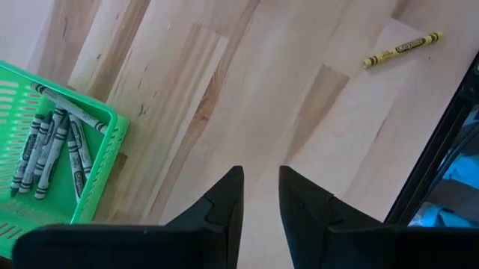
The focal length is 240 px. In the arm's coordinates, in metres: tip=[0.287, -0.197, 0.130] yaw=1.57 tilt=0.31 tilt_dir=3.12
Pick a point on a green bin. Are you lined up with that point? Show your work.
Green bin: pixel (45, 149)
Where the gripper would land: (250, 149)
Error right in the picture ≈ -0.209 m
Error up in the picture ≈ 0.003 m
Picture right, in the arm's axes = (cos(yaw), sin(yaw)) = (cos(1.57), sin(1.57)) = (0.001, 1.000)
Picture up, in the arm's axes = (-sin(yaw), cos(yaw)) = (-1.000, 0.001)
Move = error right × picture right + error up × picture up = -0.209 × (0.001, 1.000) + 0.003 × (-1.000, 0.001) = (-0.003, -0.209) m
Target = tip + move = (0.287, -0.197) + (-0.003, -0.209) = (0.284, -0.406) m
Length of the move = √((-0.003)² + (-0.209)²) = 0.209 m
Lined up (within 0.02 m)? 0.209 ≥ 0.02, so no
